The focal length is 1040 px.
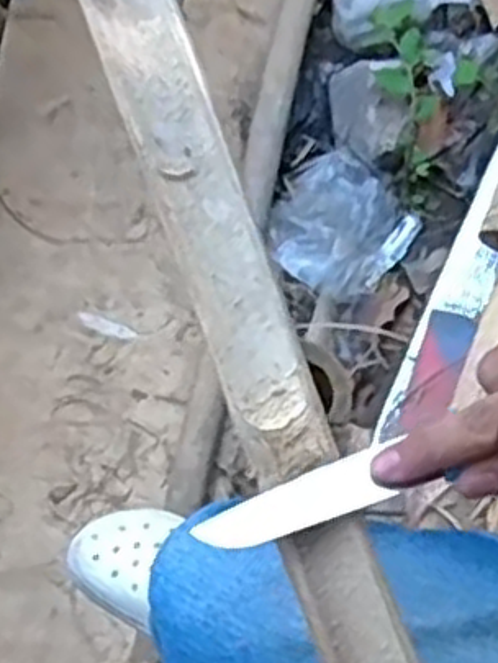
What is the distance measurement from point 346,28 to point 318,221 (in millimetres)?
274

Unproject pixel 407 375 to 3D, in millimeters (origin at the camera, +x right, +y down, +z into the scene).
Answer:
(126, 36, 824)

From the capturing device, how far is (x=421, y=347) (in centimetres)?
81.7

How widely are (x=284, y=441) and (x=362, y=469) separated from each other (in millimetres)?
30

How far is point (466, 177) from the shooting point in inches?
54.49

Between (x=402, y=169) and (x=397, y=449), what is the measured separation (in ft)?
3.502

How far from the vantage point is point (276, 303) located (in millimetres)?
378

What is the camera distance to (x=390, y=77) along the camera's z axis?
136.3cm

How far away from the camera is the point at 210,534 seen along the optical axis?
1.172 ft

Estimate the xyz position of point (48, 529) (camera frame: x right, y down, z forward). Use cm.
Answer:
(-24.8, 24.7, 128.7)

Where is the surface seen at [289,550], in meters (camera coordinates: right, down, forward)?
(0.014, 0.077, 0.361)

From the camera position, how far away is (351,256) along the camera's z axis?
136.8 cm

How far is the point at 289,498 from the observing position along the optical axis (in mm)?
362

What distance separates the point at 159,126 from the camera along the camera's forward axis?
0.393m

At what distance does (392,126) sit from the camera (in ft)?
4.463
